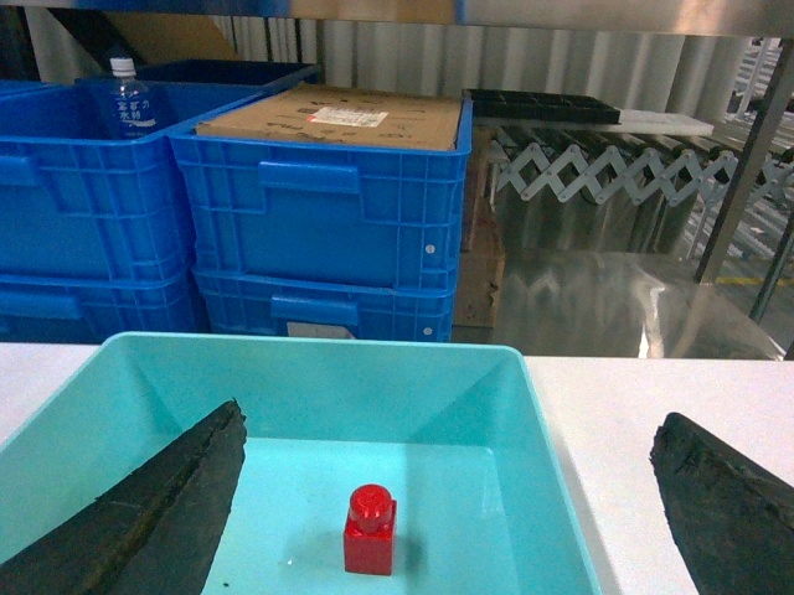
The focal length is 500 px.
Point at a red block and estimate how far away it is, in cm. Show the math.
Location: (369, 531)
Edge pixels: (345, 527), (394, 530)
Apparent span = sqrt((394 - 345)**2 + (530 - 527)**2) = 49 px
True span ~ 3.0 cm
Depth = focal length * true span / apparent span = 500 * 3.0 / 49 = 30.6 cm
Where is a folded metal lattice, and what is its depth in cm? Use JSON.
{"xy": [596, 167], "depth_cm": 140.6}
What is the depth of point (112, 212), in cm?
52.3
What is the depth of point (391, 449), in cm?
41.7
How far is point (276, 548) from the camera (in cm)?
33.8
